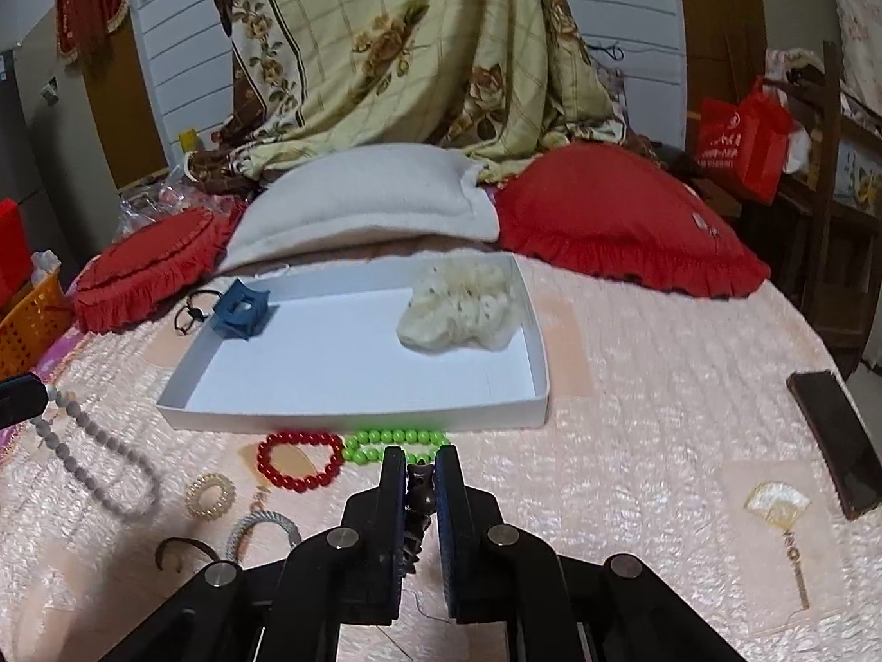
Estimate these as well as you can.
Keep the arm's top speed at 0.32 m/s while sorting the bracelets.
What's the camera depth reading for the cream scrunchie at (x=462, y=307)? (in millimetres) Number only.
348
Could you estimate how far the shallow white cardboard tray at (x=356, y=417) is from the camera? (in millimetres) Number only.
281
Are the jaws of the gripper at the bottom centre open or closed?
They are nearly closed, with a dark beaded item between the tips.
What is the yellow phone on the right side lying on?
The phone is black, and it's lying on the pale pink bed cover.
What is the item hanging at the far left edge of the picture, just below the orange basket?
It is a string of grey beads, held by a dark gripper tip.
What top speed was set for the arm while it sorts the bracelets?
0.32 m/s
